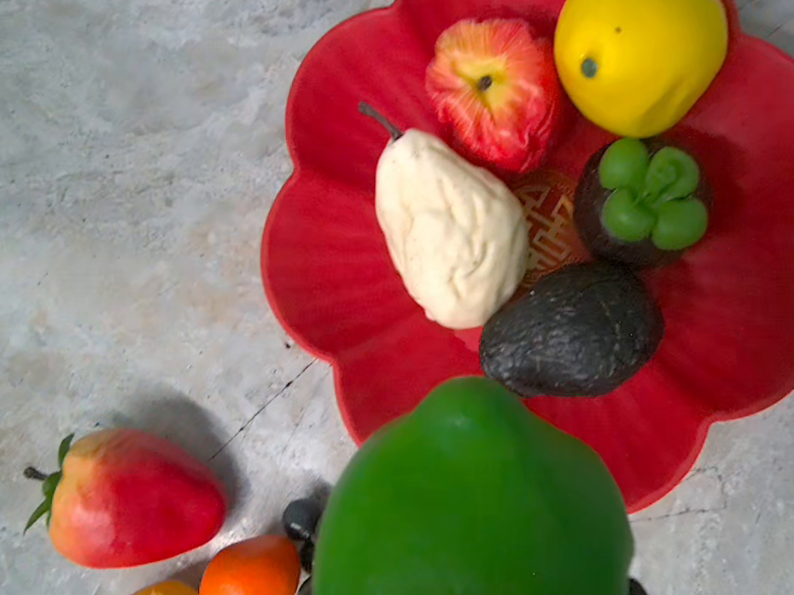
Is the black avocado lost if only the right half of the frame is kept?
no
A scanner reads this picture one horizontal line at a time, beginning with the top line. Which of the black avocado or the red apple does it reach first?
the red apple
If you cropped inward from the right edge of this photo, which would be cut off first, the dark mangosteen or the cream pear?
the dark mangosteen
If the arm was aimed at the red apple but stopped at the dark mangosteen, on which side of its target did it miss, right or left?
right
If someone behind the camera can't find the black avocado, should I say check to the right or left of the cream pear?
right
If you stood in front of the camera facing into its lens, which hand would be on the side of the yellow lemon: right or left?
left
